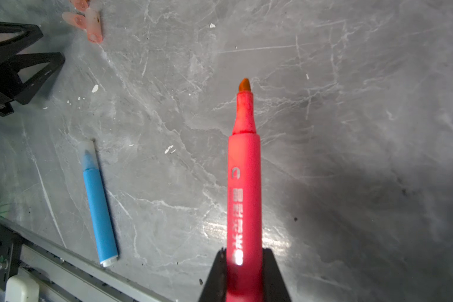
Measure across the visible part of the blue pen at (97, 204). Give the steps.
True size ≈ 14.1 cm
Edge pixels: (85, 141), (110, 265)
Size in the image = √((110 - 85)² + (265 - 141)²) = 126 px
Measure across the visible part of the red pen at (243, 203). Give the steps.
True size ≈ 1.3 cm
Edge pixels: (227, 203), (261, 203)
Size in the image = 261 - 227 = 34 px
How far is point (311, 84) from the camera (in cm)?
13.8
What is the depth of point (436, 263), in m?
0.104
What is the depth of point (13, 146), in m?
0.341
